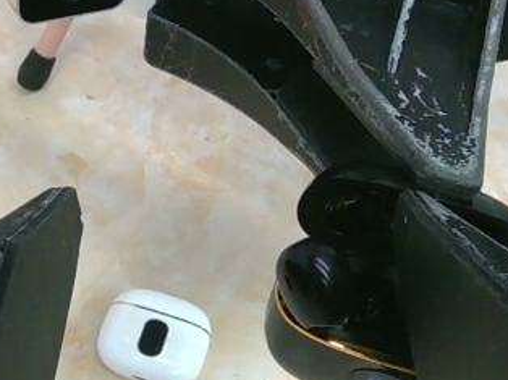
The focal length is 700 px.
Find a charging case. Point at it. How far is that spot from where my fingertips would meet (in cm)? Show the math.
Where the fingertips would meet: pixel (231, 210), depth ≈ 14.9 cm
Charging case: pixel (156, 329), depth ≈ 34.2 cm
Ahead = object depth - fingertip depth = 34.2 - 14.9 = 19.3 cm
Right of the fingertips ≈ -3.7 cm
Down from the fingertips ≈ 8.3 cm
Total distance = √(ahead² + right² + down²) = √(19.3² + (-3.7)² + 8.3²) = 21.3 cm
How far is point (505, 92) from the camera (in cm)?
54.7
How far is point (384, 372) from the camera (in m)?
0.144
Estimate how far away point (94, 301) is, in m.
0.373
